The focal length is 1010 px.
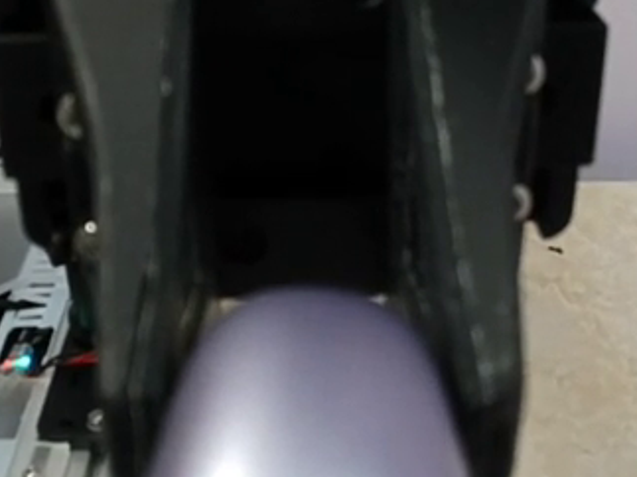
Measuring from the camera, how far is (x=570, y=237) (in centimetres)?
68.7

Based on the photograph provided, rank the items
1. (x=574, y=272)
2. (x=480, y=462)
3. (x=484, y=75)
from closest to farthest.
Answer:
(x=480, y=462) → (x=484, y=75) → (x=574, y=272)

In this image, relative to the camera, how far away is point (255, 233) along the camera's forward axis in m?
0.163

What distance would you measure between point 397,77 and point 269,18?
0.023 m

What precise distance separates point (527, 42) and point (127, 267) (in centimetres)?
5.4

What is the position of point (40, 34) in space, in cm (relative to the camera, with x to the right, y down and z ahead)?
(-4.3, -3.2, 15.1)

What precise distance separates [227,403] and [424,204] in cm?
3.8

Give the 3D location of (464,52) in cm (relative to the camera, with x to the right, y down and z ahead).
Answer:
(1.7, -2.1, 11.4)

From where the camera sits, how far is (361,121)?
0.156m

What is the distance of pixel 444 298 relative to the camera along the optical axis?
0.313 feet

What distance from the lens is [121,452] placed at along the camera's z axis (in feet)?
0.292

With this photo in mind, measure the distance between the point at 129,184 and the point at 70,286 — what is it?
20.42 inches

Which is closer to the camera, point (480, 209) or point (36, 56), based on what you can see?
point (480, 209)

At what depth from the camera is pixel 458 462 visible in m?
0.072

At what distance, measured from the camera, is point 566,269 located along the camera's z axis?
0.656m

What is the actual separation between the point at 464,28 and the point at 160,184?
41mm

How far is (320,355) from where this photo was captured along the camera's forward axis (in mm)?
78

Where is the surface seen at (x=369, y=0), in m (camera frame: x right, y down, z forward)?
(0.008, -0.034, 0.143)

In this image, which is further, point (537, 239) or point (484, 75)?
point (537, 239)

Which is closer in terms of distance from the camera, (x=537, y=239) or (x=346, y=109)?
(x=346, y=109)

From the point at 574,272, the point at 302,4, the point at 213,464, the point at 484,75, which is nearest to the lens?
the point at 213,464

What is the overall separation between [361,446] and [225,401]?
0.039 feet

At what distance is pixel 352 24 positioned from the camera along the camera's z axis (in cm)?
14.5
